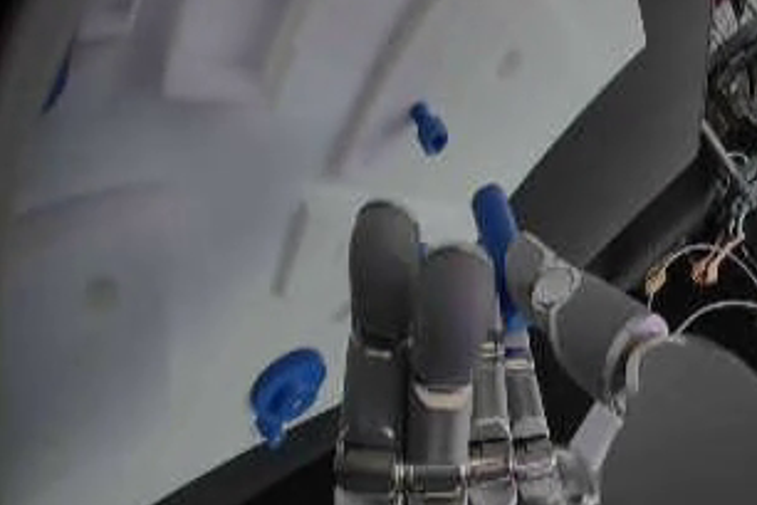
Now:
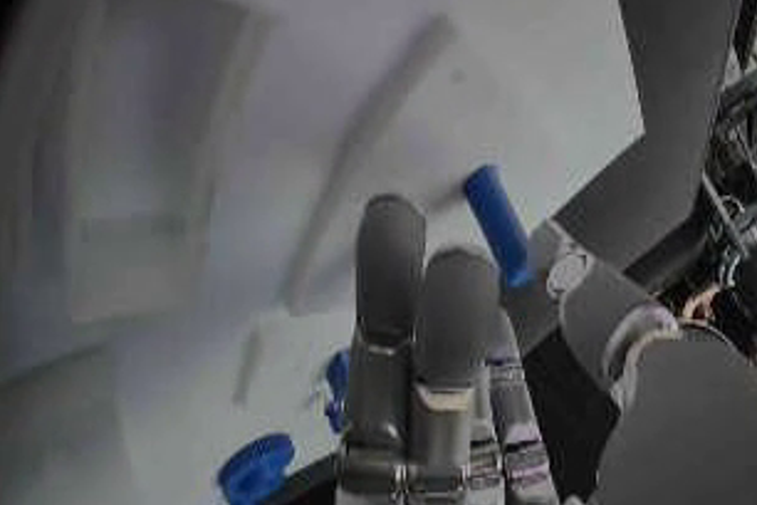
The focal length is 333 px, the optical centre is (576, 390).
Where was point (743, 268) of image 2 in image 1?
[753, 218]
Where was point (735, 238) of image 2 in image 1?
[743, 189]
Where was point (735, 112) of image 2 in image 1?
[735, 63]
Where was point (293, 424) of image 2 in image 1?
[325, 338]
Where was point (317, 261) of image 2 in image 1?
[366, 128]
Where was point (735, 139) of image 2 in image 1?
[737, 91]
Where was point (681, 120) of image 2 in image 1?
[680, 37]
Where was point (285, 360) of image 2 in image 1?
[324, 248]
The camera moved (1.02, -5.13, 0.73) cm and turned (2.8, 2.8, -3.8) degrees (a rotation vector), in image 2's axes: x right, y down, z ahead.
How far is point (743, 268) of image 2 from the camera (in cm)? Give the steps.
In image 1: (753, 218)
Lens distortion: too large to triangulate
Depth ≈ 113.3 cm
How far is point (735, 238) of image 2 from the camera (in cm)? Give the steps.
In image 1: (743, 189)
Lens distortion: too large to triangulate
Depth ≈ 100.6 cm
